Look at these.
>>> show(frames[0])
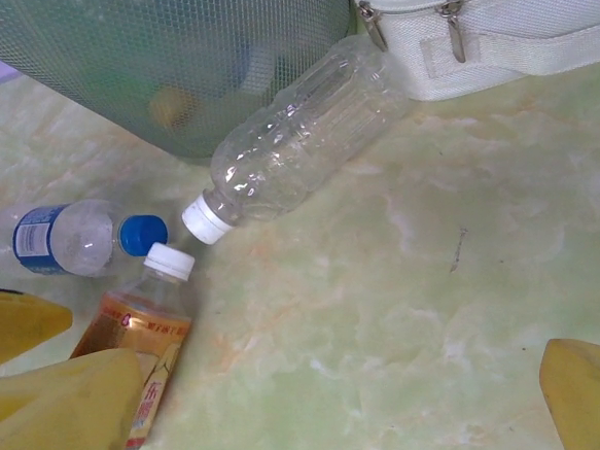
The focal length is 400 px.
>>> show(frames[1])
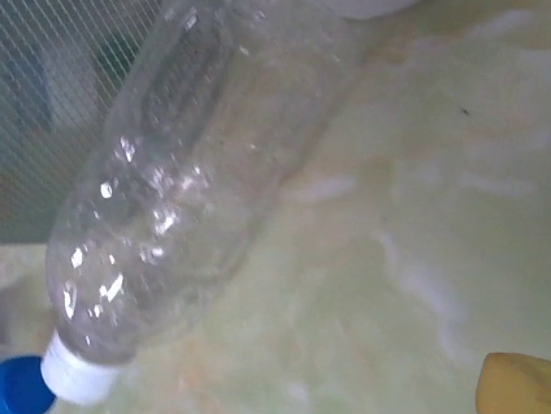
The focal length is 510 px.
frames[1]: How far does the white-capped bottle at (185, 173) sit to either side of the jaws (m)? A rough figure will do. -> 0.01 m to the left
